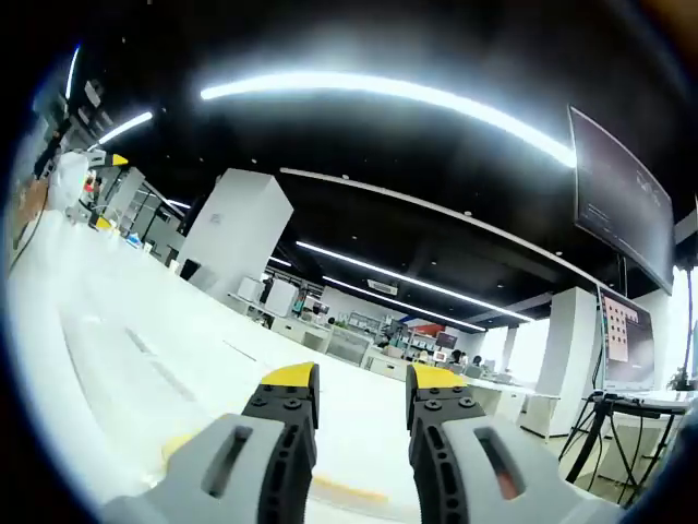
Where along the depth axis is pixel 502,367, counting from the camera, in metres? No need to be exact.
The distance between the lens and pixel 502,367 is 4.4 m.
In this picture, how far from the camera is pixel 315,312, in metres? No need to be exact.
Measured from the camera, pixel 315,312 is 4.8 m away.
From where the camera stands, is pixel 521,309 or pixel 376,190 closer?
Of pixel 521,309 and pixel 376,190, the lower depth value goes to pixel 376,190.
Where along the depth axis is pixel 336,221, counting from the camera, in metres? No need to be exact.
From where the picture was taken, pixel 336,221 is about 4.0 m away.
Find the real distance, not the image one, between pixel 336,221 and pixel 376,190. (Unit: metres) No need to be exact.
Straight-line distance, pixel 336,221 to pixel 376,190: 1.4 m.
